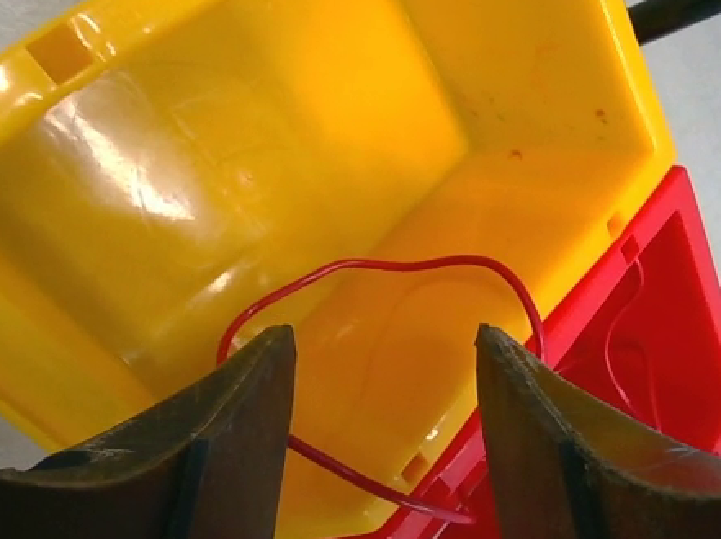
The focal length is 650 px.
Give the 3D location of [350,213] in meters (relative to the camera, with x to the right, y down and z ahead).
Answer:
(-0.003, -0.019, 0.219)

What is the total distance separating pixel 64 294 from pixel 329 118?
3.74 inches

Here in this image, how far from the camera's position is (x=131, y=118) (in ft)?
0.577

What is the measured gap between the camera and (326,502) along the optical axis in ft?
0.502

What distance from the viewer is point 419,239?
0.215 metres

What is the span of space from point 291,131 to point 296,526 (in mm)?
116

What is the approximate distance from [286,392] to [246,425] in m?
0.038

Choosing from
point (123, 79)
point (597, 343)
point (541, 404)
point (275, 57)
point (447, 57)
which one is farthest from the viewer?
point (597, 343)

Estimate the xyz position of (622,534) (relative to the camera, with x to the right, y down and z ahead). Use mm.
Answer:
(23, 24, 56)

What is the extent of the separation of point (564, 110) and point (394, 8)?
6.7cm

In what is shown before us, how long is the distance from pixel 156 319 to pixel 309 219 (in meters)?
0.057

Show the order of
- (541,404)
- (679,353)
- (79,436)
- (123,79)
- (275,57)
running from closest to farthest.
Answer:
(541,404), (79,436), (123,79), (275,57), (679,353)

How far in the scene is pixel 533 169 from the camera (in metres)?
0.210

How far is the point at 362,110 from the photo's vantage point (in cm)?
21.5

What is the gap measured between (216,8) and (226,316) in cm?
9.0

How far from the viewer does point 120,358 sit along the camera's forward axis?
184 millimetres

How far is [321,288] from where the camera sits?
21.8cm

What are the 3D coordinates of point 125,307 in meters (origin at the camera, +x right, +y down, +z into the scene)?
(-0.066, 0.011, 0.185)

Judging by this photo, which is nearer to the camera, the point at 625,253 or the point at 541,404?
the point at 541,404

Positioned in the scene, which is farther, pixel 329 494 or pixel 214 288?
pixel 214 288

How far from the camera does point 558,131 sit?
0.203m

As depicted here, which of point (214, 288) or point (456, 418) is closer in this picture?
point (456, 418)

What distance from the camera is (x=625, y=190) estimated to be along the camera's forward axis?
0.590ft
